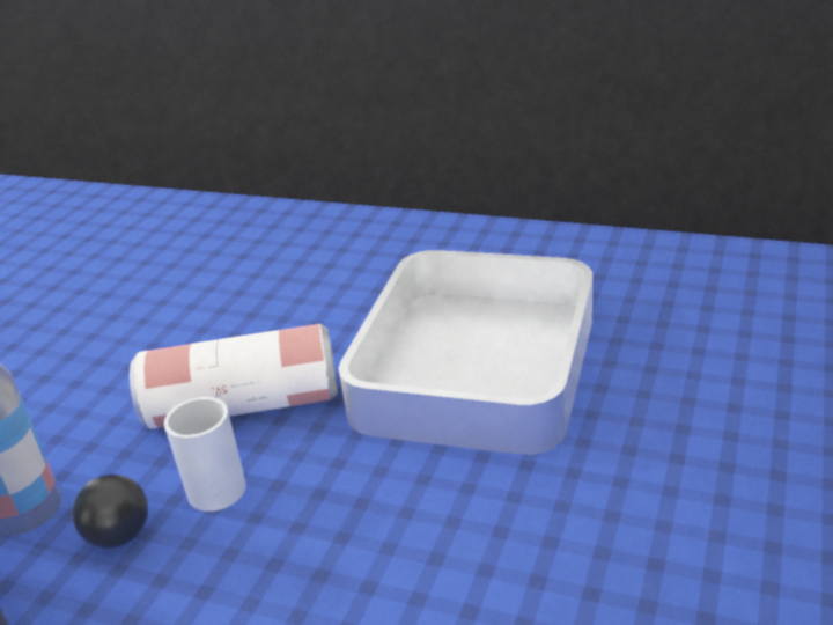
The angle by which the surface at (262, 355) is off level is 31°.
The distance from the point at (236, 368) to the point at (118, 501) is 5 in.
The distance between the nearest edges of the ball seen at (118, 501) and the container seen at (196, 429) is 1 in.
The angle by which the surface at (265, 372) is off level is 56°.
